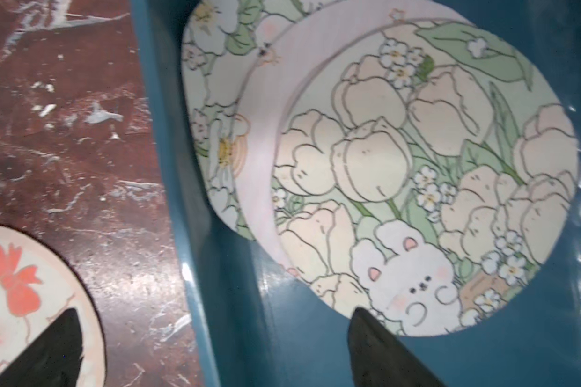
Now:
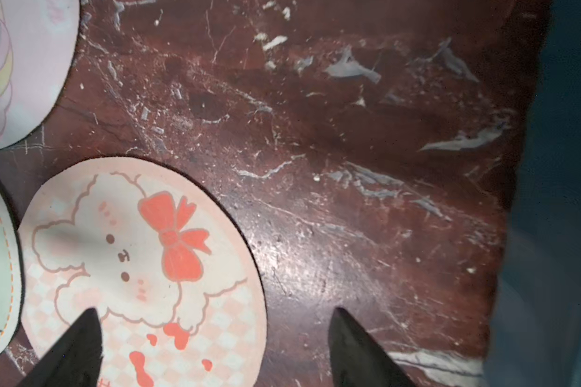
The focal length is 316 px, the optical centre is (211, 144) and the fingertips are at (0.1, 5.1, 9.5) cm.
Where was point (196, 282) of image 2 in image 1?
[38, 310]
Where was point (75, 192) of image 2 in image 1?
out of view
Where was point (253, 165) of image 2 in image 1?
[57, 202]
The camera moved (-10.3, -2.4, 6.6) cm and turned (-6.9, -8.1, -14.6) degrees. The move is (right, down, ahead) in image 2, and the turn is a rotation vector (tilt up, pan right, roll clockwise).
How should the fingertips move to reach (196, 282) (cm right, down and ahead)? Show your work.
In image 1: (38, 310)
Lens distortion: small
Corrected for the turn = (38, 310) rotated by (6.9, 8.1, 14.6) degrees = (71, 218)
Disparity in x = 71 - 196 = -125 px
Pixels from centre = 71 - 211 = -140 px
Depth = (focal length * move right - pixels from centre * move ahead) / disparity = (316 * (-10.3) - (-140) * 6.6) / (-125) = (-3254.8 - (-924)) / (-125) = -2330.8 / (-125) = 18.6 cm
Right of the camera ≈ -0.9 cm
Down from the camera ≈ 7.6 cm
From the fingertips = (right, down, depth) - fingertips = (-0.9, 7.6, 18.6) - (0.1, 5.1, 9.5) = (-1.0, 2.5, 9.1) cm
Is that point where the fingertips would close? no
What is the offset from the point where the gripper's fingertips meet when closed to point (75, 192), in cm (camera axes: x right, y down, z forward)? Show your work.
In image 1: out of view, so can't triangulate
Estimated depth ≈ 20.4 cm
Right of the camera ≈ -8.8 cm
Down from the camera ≈ 2.9 cm
From the fingertips = (right, down, depth) - fingertips = (-8.8, 2.9, 20.4) - (0.1, 5.1, 9.5) = (-8.9, -2.2, 10.9) cm
Is that point where the fingertips would close? no
